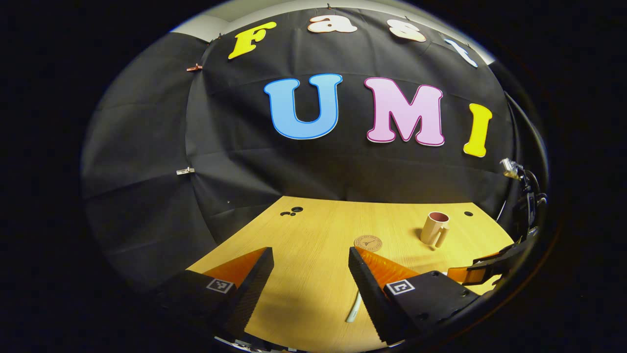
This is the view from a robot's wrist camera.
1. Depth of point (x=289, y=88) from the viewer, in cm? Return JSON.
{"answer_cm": 54}
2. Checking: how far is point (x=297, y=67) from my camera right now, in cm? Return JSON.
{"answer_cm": 51}
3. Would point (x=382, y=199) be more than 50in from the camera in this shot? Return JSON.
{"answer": false}
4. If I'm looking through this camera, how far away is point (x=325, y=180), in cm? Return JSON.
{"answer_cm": 70}
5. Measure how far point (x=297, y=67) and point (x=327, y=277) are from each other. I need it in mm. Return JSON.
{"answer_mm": 841}
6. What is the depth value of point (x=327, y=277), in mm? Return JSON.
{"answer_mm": 303}
